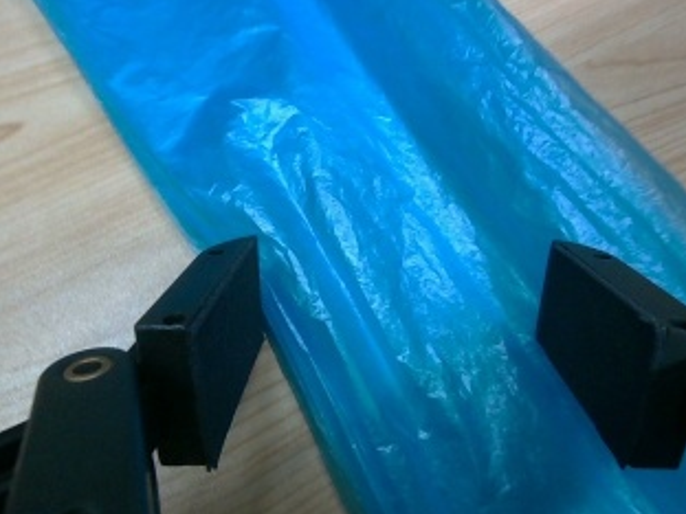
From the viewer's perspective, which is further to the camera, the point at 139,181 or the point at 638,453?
the point at 139,181

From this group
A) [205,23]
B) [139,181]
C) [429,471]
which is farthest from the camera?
[205,23]

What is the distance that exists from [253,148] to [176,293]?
0.058 meters

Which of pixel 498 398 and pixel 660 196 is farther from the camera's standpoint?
pixel 660 196

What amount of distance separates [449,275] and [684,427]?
56 mm

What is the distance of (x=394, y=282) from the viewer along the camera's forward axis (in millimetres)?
113

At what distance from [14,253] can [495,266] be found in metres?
0.113

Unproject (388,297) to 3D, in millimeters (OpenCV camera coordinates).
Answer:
(11, 10, 111)

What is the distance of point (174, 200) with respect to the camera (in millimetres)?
117

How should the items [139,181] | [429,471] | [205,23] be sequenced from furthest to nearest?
[205,23]
[139,181]
[429,471]

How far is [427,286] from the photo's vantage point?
113 mm

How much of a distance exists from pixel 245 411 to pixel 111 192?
0.205 ft

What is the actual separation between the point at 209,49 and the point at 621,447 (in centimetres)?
13.5

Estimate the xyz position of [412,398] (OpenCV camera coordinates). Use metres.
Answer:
(0.015, 0.031, 0.103)

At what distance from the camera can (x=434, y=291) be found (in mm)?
113

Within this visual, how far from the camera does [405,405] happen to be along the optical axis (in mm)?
103

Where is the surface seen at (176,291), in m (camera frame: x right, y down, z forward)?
(-0.026, 0.005, 0.076)

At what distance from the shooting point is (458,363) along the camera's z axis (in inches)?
4.21

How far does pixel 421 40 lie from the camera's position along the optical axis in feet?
0.463

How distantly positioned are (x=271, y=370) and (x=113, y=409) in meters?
0.048

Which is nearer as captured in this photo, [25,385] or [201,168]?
[25,385]

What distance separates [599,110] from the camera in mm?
136

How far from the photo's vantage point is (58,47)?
0.437 feet
